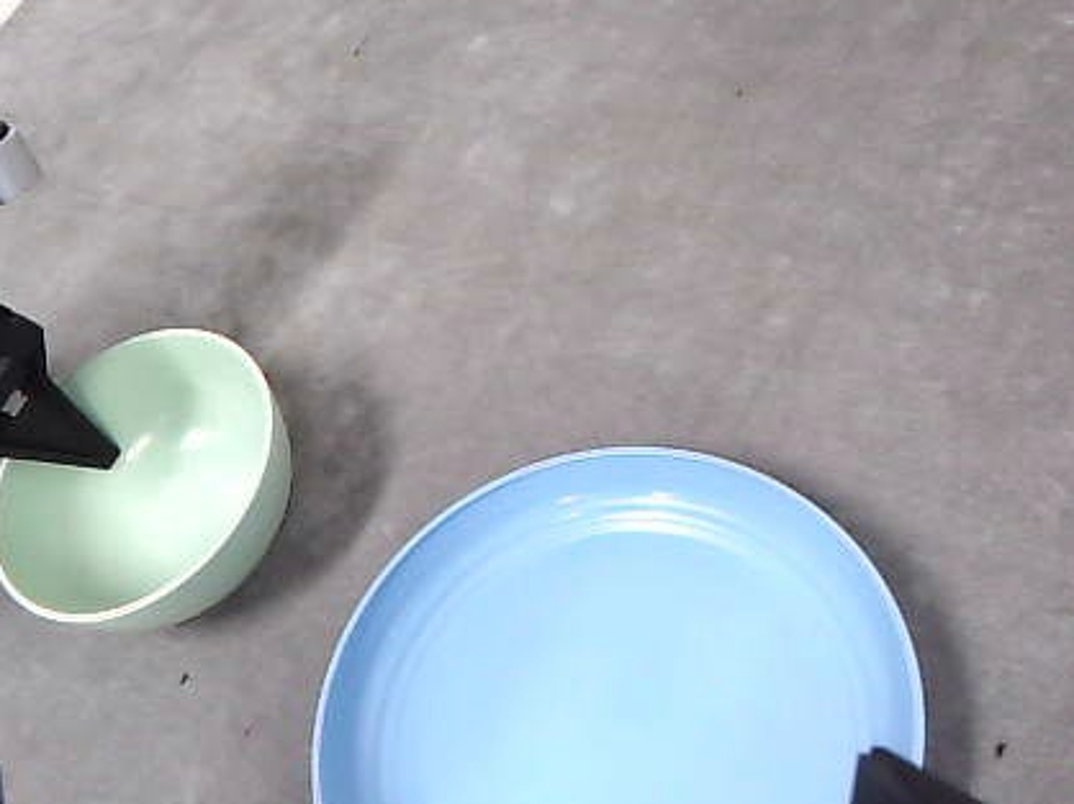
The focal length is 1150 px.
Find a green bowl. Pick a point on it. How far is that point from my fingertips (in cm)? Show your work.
Where the fingertips would meet: at (435, 788), depth ~ 12.3 cm
Green bowl: at (134, 545), depth ~ 50.5 cm
Forward = object depth - fingertip depth = 50.5 - 12.3 = 38.2 cm
Right of the fingertips ~ -12.8 cm
Down from the fingertips ~ -1.4 cm
Distance = sqrt(forward**2 + right**2 + down**2) = sqrt(38.2**2 + (-12.8)**2 + (-1.4)**2) = 40.3 cm
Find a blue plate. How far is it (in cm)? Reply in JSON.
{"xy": [607, 692], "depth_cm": 39.5}
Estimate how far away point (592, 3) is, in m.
0.58
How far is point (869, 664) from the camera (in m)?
0.36
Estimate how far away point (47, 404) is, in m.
0.48
